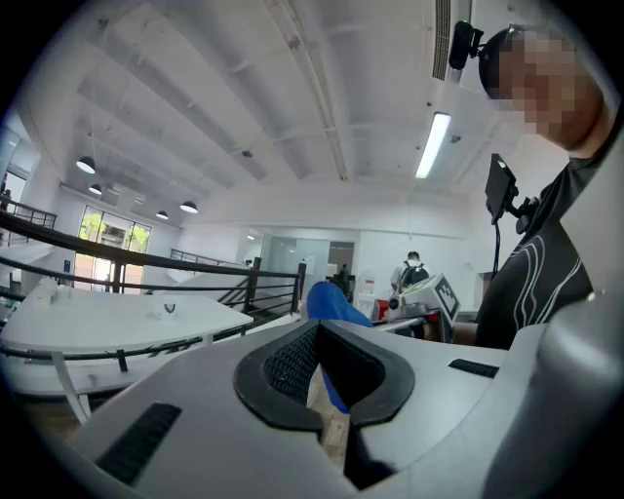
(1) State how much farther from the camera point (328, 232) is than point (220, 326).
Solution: 14.8 ft
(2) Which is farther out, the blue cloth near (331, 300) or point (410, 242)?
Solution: point (410, 242)
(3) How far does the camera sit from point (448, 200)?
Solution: 8.9 ft
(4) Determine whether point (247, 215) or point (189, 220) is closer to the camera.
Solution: point (247, 215)
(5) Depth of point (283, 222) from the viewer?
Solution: 12.7 ft
